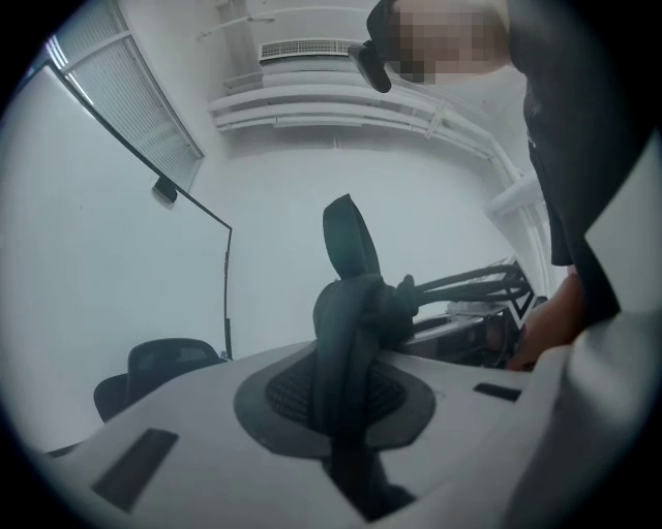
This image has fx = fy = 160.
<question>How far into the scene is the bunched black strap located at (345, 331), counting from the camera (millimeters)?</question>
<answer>about 89 mm</answer>
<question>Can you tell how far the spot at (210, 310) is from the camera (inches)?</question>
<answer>about 28.3 in</answer>
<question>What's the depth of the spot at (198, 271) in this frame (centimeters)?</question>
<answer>about 65.0 cm</answer>
